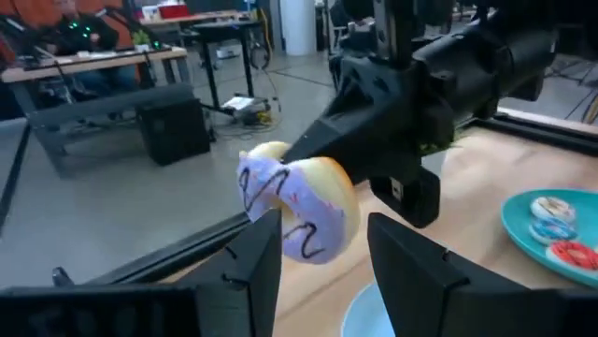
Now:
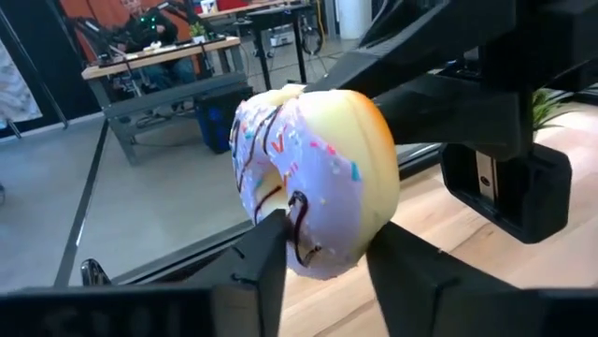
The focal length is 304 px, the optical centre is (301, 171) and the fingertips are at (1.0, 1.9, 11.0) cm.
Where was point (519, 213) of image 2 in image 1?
[413, 210]
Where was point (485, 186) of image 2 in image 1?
[396, 193]
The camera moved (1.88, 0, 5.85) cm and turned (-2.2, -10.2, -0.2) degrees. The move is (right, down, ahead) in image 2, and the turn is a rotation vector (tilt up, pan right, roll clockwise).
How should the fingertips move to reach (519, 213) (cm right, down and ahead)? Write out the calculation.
Match in image 1: (413, 210)
Lens distortion: too large to triangulate
Depth by eye ≈ 14.1 cm
Right of the camera ≈ 10.3 cm
Down from the camera ≈ 2.0 cm
Offset = (right, down, depth) - fingertips = (10.3, 2.0, 14.1) - (1.0, 1.9, 11.0) = (9.3, 0.1, 3.1) cm
Would closing now pinch that exact spot? no
